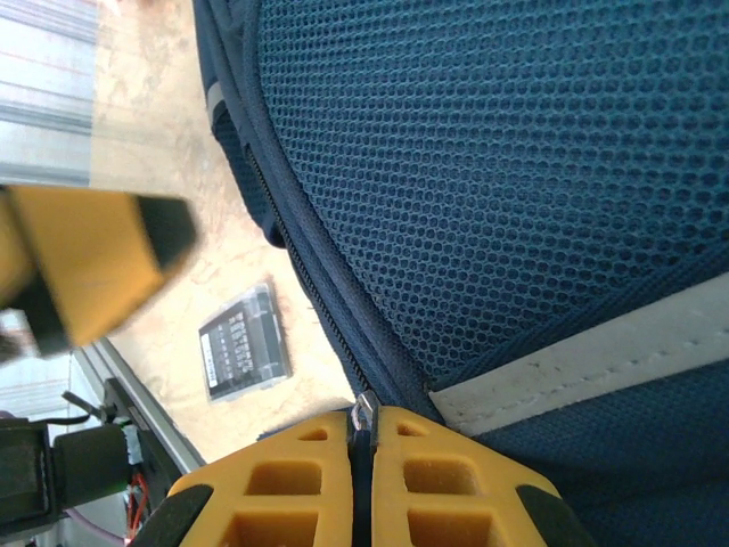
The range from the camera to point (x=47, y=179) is 55.2 centimeters.
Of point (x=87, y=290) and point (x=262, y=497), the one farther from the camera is point (x=87, y=290).
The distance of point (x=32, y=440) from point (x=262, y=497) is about 39.3 centimeters.
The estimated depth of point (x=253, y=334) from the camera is 25.3 centimeters.
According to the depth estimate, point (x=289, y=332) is 23.9 centimeters from the camera.
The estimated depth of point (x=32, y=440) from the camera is 34.7 centimeters.
